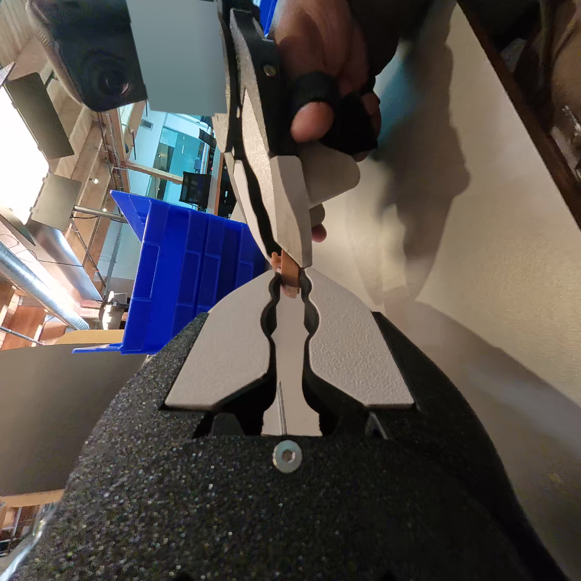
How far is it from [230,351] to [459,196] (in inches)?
5.64

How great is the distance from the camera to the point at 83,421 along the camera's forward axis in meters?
0.521

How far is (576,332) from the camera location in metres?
0.088

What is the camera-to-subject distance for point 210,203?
2.500m

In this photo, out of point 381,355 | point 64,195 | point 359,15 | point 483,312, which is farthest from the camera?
point 64,195

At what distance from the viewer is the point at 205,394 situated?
0.215 ft

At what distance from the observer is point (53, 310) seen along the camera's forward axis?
13.600 ft

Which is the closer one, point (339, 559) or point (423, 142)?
point (339, 559)

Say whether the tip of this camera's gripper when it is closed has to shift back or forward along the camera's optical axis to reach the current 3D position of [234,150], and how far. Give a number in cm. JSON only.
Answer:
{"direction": "forward", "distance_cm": 2.2}

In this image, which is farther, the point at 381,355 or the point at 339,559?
the point at 381,355

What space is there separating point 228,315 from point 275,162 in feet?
0.249

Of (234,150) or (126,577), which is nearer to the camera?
(126,577)

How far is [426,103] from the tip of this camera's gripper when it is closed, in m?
0.148

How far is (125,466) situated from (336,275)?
197 millimetres

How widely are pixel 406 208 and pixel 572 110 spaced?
0.077m

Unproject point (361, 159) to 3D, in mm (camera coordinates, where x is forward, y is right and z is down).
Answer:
(183, 53, -99)

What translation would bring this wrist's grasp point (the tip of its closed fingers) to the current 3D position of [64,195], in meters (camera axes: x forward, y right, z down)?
(0.571, -0.664, -0.270)

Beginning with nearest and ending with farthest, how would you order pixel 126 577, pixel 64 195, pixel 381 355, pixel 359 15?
pixel 126 577, pixel 381 355, pixel 359 15, pixel 64 195

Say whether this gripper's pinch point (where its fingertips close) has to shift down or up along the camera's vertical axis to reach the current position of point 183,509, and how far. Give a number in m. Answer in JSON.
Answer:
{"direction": "down", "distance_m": 0.048}

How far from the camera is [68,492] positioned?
1.90 inches

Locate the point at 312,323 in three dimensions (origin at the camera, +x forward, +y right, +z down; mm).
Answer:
(97, 9, 13)

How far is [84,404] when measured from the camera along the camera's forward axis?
0.535m

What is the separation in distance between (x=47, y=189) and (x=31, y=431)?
0.628m

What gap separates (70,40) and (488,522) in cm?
21.8

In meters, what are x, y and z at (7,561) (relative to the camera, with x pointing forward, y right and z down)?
(3.735, -4.333, 4.152)

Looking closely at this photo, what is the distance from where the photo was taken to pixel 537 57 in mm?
116

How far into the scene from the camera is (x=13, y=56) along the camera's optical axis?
3.064 meters
